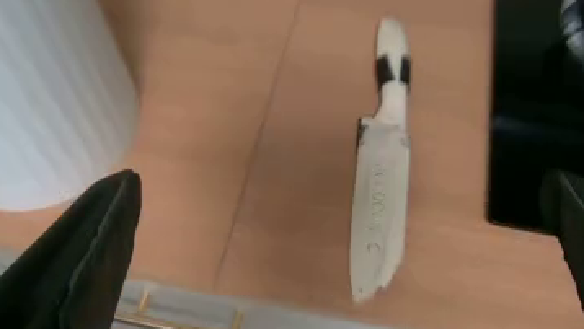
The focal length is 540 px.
Looking at the spot at pixel <92, 122> and the spot at pixel <80, 214>, the camera sits closer to the spot at pixel <80, 214>.
The pale knife at <379, 171> lies at a distance from the spot at pixel <279, 225> of about 91 millimeters.
The pale knife at <379, 171> appears at a camera distance of 428 millimeters.
